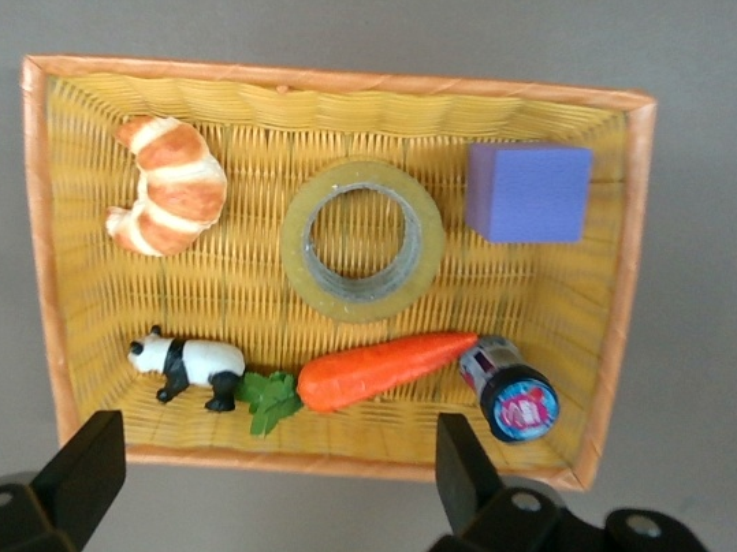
On which side should I place a label so it sits over the toy panda, right or left? -> left
Which half of the photo, right or left, would you crop off to get rid of the toy panda? -> left
In the camera image, is it false that the carrot isn't on the cube located at column 525, row 186's left? -> yes
If I'm facing the camera, should I look to my right or left of the cube located at column 525, row 186 to find the tape? -> right
Suppose wrapping paper unrolled sideways across the frame reached the tape first and the small bottle located at column 517, row 398 second. Which edge, left or right, did it start at? -> left
